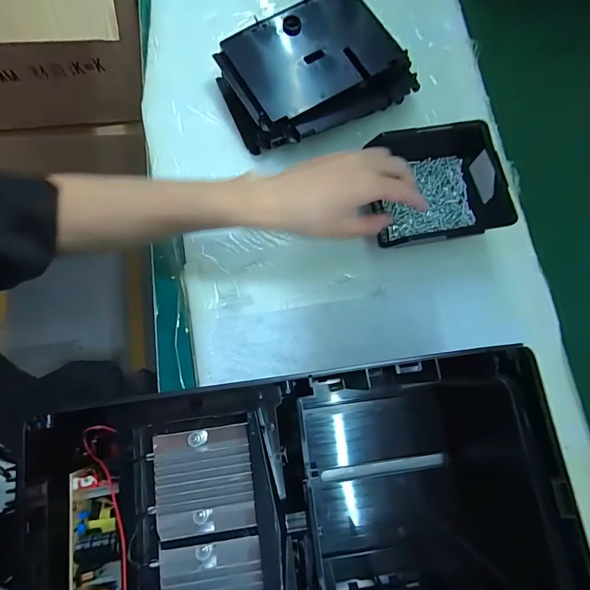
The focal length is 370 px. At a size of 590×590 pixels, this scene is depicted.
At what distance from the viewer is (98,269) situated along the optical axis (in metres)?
0.918

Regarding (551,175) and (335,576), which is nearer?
(335,576)

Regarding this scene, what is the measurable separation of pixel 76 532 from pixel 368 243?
1.183ft

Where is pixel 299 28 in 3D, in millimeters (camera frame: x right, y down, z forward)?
(6, -300, 411)

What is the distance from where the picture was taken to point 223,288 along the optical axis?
40.1cm

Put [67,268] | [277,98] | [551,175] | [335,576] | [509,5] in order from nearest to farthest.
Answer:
[335,576] < [277,98] < [509,5] < [551,175] < [67,268]

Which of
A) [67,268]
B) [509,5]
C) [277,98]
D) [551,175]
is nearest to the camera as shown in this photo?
[277,98]

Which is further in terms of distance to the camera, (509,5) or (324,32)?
(509,5)

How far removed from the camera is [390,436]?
1.187 feet

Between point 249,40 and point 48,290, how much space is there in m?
0.779

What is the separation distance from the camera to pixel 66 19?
0.432m

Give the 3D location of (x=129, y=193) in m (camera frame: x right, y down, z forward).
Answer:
(-0.138, -0.085, 0.305)

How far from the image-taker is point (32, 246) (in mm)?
285

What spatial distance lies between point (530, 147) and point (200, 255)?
0.689 m

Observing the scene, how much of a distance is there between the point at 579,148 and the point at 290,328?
2.341 ft

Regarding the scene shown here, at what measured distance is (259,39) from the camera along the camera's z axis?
0.412 m

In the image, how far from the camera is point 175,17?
1.590 ft

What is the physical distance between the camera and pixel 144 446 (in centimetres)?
27.4

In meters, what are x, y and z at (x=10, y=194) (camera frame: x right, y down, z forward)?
(-0.217, -0.076, 0.279)

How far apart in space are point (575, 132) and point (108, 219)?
82.4cm

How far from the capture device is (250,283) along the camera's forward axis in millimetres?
402

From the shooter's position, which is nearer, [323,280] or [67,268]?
[323,280]

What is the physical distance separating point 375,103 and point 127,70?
1.621 ft
